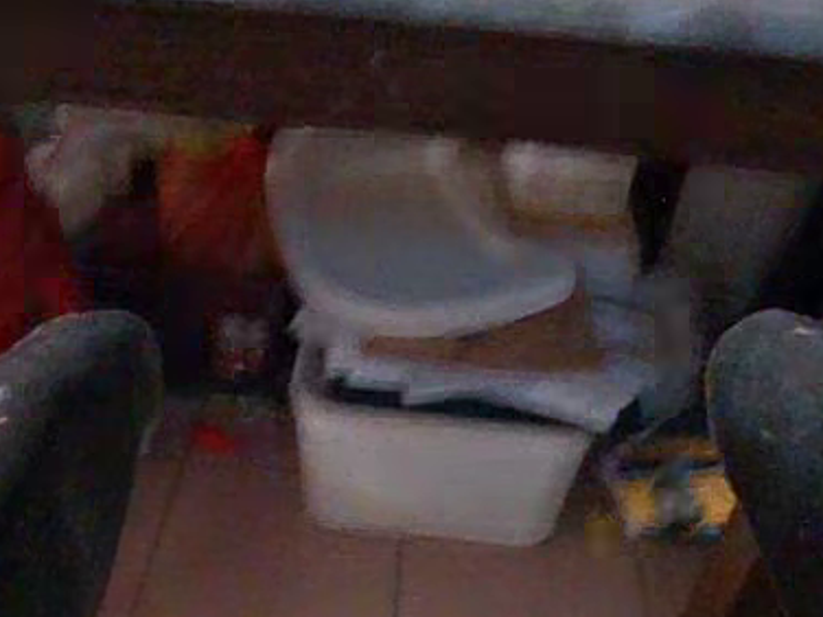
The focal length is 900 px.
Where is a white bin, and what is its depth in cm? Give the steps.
Pixel: (381, 471)
Opposite edges: (299, 430), (558, 510)
Size in pixels = √((558 − 299)² + (510 − 430)²) = 271 px
Real size ≈ 28.7 cm
Distance from the camera = focal length × real size ÷ size in pixels = 900 × 28.7 ÷ 271 = 95.3 cm
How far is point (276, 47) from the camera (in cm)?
44.1
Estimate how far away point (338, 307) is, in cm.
87.5
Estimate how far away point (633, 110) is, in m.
0.462
